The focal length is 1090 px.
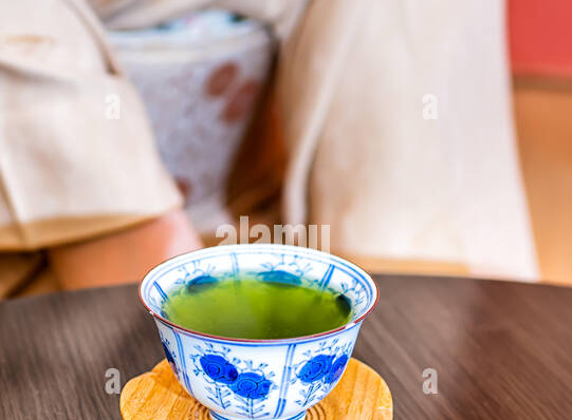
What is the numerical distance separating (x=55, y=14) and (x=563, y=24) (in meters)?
0.86

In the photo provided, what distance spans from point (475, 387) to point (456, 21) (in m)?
0.72

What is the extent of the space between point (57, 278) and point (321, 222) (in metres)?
0.31

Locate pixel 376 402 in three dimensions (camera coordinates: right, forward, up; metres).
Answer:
(0.05, 0.61, -0.11)

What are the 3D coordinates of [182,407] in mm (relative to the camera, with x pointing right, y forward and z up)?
(-57, 588, -108)

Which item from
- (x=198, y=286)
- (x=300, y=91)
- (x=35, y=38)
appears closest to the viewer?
(x=198, y=286)

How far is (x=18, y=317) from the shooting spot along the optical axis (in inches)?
29.4

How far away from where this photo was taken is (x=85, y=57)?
104 centimetres

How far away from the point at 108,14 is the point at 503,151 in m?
0.54

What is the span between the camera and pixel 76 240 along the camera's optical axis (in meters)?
1.04

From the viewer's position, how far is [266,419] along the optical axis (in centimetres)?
55

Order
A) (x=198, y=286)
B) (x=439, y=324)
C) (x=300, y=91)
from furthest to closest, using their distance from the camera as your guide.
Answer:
(x=300, y=91) → (x=439, y=324) → (x=198, y=286)

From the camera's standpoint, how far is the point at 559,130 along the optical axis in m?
1.74

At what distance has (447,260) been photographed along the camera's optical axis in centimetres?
125

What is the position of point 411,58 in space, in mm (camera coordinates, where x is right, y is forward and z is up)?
(142, 1251, 170)

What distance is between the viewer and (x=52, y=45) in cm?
102

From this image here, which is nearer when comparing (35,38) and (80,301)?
(80,301)

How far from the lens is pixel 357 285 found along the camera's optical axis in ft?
1.94

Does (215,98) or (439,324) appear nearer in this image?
(439,324)

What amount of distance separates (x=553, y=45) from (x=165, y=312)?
47.7 inches

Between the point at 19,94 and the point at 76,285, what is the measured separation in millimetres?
189

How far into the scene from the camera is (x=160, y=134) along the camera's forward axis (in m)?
1.22

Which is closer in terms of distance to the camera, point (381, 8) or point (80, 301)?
point (80, 301)
